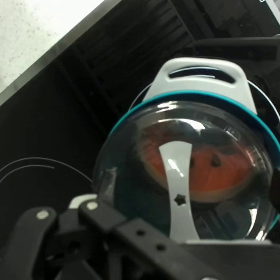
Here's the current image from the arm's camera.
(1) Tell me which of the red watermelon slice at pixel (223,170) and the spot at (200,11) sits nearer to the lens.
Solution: red watermelon slice at pixel (223,170)
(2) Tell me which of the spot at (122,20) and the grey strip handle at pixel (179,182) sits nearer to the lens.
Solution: grey strip handle at pixel (179,182)
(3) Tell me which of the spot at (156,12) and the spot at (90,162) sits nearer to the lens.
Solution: spot at (156,12)
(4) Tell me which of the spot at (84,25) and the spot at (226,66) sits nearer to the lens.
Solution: spot at (226,66)
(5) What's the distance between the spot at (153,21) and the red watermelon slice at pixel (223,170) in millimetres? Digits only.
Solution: 141
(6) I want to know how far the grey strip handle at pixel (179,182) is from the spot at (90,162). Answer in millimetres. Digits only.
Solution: 147
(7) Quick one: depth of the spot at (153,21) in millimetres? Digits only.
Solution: 235
